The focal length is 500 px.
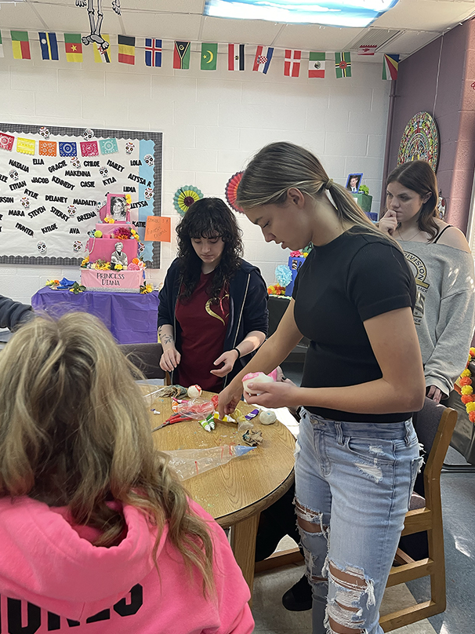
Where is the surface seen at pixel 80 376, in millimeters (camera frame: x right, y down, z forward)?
(-208, 78, 659)

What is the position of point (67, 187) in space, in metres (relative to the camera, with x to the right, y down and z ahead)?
(-1.58, -1.21, 4.64)

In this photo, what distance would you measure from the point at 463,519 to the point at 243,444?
1571 mm

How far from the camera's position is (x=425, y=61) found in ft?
13.9

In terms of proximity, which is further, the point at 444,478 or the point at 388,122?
the point at 388,122

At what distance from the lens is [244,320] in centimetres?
211

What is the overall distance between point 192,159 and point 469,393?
10.7 ft

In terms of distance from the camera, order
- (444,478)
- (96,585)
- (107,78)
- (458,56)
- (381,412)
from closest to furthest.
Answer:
(96,585) < (381,412) < (444,478) < (458,56) < (107,78)

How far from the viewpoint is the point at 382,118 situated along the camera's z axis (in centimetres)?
487

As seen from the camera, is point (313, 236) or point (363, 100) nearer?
point (313, 236)

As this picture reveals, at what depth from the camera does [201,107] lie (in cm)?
467

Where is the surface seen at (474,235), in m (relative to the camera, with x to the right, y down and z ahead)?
(1.75, -0.60, 3.74)

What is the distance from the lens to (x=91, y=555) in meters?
0.56

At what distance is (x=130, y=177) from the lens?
185 inches

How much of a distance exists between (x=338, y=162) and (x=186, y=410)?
383 cm

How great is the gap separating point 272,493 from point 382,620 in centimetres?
79

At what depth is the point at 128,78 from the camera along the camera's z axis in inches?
179

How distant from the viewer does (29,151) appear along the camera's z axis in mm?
4552

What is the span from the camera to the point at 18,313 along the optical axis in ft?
5.47

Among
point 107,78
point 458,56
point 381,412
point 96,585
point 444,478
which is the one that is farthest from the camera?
point 107,78

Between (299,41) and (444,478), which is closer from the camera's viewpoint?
(444,478)

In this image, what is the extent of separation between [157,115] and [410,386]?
4262 millimetres

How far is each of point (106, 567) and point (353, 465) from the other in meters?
0.71
